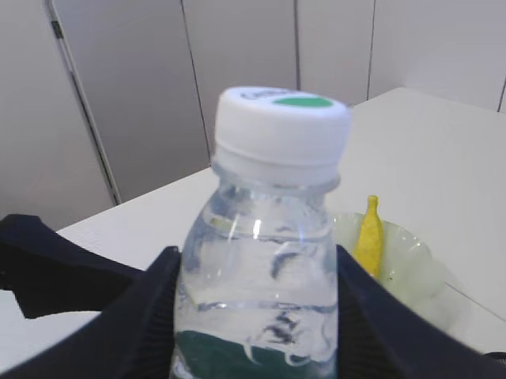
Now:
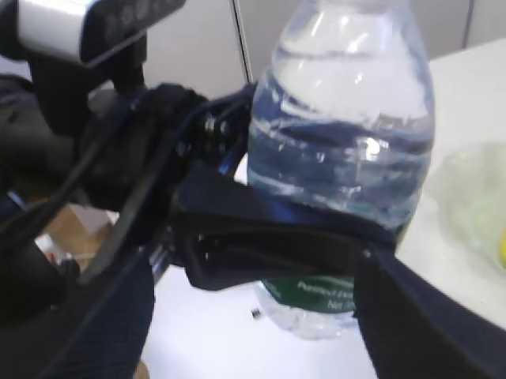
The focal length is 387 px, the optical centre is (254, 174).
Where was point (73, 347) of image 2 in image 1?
on the gripper
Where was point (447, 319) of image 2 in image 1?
on the gripper
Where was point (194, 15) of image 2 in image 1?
[39, 119]
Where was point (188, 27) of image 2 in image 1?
[33, 131]
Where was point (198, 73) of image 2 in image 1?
[49, 175]
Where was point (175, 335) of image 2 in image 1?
out of view
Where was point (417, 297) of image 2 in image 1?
on the gripper
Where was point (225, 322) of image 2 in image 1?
out of view
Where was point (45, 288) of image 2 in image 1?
out of view
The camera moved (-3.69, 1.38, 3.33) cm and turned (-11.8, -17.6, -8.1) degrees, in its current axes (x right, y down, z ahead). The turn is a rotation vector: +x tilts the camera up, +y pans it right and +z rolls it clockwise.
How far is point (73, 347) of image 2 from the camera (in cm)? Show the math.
Same point in image 1: it moves with the camera, so can't triangulate
Estimated depth ≈ 7.0 cm
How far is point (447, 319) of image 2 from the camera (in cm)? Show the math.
Same point in image 1: it moves with the camera, so can't triangulate
Estimated depth ≈ 7.7 cm
